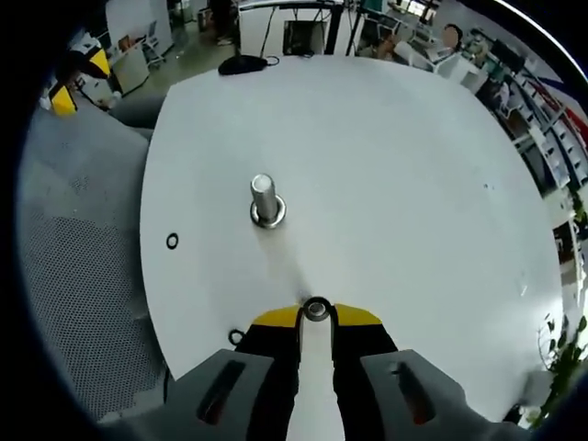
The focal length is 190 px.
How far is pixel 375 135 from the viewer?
27.8 centimetres

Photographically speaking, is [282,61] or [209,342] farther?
[282,61]

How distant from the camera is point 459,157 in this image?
0.300 m

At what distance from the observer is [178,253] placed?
0.593 feet

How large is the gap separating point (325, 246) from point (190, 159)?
0.218 m

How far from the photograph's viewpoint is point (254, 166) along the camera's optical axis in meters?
0.231

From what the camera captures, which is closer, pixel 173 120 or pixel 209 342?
pixel 209 342

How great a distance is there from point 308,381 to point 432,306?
168mm

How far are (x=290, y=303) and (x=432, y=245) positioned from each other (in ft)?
0.622

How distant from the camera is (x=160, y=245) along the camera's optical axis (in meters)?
0.180

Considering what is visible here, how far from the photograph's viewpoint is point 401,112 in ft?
1.049

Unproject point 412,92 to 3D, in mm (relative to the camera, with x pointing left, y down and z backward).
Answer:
(-273, -340, -376)

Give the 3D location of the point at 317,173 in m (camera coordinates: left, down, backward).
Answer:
(-0.010, -0.060, -0.236)

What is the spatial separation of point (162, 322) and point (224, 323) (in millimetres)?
82

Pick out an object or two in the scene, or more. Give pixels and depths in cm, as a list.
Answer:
- fatter metal post (266, 200): 15.8 cm
- small metal washer (317, 309): 12.2 cm

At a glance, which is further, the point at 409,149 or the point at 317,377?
the point at 409,149

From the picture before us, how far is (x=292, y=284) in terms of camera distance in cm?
18.5

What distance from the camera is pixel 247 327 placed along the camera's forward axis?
0.538ft
